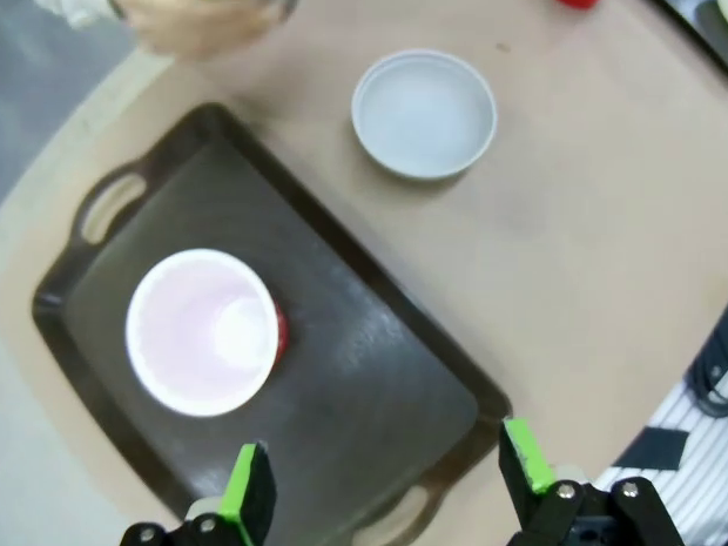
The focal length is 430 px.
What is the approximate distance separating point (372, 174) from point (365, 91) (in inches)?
2.82

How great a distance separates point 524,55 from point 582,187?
144 millimetres

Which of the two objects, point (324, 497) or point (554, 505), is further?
point (324, 497)

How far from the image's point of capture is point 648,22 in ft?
1.197

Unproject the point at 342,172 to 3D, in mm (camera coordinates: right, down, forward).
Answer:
(-19, -87, 358)

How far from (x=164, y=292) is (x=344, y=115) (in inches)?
8.60

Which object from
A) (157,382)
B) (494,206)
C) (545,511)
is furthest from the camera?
(494,206)

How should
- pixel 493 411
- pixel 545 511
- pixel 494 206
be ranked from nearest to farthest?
pixel 545 511
pixel 493 411
pixel 494 206

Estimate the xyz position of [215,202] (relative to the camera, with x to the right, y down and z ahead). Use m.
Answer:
(-0.130, -0.062, 0.355)

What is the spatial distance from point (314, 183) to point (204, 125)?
0.384 feet

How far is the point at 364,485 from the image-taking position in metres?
0.328

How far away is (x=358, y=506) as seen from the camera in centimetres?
32.6

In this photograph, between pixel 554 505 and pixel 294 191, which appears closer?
pixel 554 505

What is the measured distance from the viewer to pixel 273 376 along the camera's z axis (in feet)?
1.108

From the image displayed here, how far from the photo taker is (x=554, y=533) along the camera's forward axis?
0.244ft

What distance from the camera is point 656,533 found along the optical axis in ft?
0.217

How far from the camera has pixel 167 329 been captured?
0.878 feet

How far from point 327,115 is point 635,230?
30.6 cm

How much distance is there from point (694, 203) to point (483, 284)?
0.256 m

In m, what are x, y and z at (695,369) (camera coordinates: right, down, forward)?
(0.455, 0.130, 0.447)

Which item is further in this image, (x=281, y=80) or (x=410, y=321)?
(x=281, y=80)

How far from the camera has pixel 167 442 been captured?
33.6 cm

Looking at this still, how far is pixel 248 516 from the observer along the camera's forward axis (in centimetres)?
9.6
